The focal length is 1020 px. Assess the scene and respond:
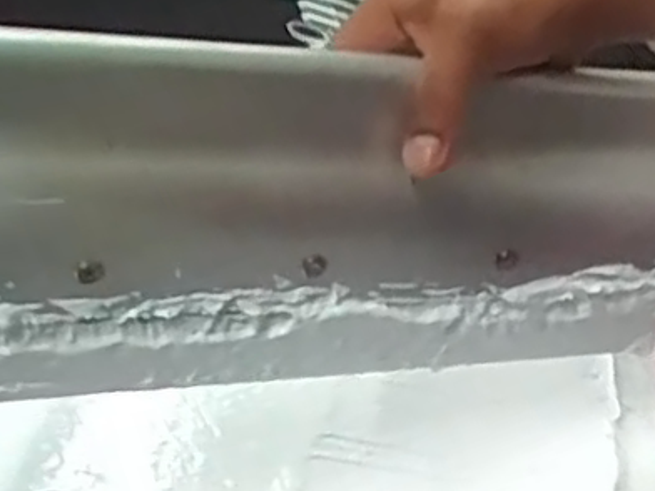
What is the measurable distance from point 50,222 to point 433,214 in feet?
0.543

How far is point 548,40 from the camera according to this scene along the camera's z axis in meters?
0.435

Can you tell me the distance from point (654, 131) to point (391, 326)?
0.523ft

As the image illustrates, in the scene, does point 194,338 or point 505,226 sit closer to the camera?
point 194,338

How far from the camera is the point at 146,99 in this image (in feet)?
1.245

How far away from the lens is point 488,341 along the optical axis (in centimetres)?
48.2

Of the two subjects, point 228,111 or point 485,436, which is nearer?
point 228,111

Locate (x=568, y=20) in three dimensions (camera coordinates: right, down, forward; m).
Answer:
(0.101, -0.093, 0.434)

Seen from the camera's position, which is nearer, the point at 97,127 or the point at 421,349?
the point at 97,127

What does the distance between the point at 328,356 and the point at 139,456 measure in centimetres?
14.1

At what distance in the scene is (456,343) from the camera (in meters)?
0.473

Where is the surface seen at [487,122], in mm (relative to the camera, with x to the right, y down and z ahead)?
(68, -52, 439)

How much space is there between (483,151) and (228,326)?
13.3cm

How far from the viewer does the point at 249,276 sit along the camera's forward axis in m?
0.416

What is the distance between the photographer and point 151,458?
52.6cm

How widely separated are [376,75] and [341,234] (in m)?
0.067

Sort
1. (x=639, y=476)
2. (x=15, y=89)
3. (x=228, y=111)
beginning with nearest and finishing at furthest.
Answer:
1. (x=15, y=89)
2. (x=228, y=111)
3. (x=639, y=476)

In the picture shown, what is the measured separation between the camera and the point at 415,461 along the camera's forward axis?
0.545m

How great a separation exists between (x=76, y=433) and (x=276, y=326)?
164 mm

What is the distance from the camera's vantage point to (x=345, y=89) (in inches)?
16.15

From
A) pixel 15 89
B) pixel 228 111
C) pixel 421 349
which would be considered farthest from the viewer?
pixel 421 349

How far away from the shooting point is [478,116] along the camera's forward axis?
435 mm

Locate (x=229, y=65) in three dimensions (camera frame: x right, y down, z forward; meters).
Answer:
(-0.038, -0.069, 0.400)
